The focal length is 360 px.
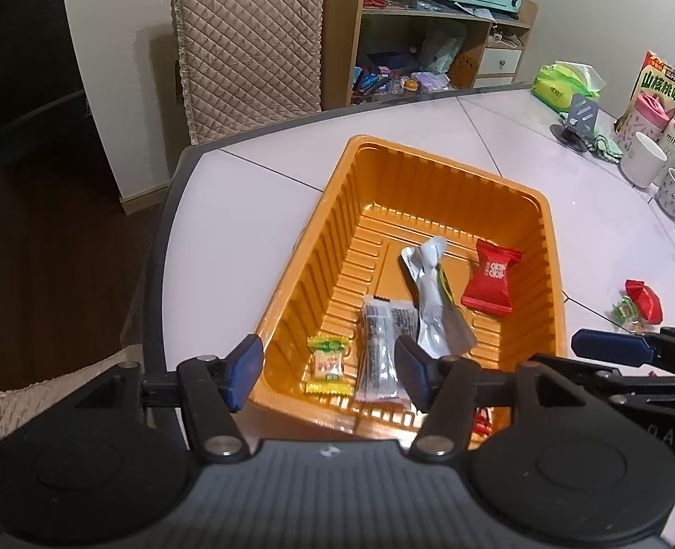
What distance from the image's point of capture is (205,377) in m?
0.09

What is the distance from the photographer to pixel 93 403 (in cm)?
7.1

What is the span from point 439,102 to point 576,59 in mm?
1022

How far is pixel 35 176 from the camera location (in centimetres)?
138.9

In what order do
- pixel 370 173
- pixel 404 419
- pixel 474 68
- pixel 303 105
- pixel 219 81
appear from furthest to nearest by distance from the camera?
1. pixel 474 68
2. pixel 303 105
3. pixel 219 81
4. pixel 370 173
5. pixel 404 419

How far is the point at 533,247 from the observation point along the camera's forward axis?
305 mm

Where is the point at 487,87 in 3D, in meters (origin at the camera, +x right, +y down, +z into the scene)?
(0.315, -0.382, 0.632)

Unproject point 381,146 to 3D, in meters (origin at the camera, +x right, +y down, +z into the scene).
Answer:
(0.043, -0.124, 0.336)

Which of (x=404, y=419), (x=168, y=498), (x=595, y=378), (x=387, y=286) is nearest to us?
(x=168, y=498)

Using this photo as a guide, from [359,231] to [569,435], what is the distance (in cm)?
30.8

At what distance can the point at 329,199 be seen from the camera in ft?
0.94

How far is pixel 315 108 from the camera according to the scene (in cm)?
108.1

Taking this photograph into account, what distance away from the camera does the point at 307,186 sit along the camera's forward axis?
1.285ft

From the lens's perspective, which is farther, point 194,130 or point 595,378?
point 194,130

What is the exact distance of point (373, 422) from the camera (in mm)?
189

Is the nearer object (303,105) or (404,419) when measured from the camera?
(404,419)

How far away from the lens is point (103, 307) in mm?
1059

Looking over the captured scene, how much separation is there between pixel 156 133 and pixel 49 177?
0.89m

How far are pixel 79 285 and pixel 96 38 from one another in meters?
0.87

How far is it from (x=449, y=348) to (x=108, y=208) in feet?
5.02

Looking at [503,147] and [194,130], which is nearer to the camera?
[503,147]

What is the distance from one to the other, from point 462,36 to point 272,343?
135.6 centimetres

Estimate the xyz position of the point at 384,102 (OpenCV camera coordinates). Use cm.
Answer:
(7.6, -27.3, 52.7)
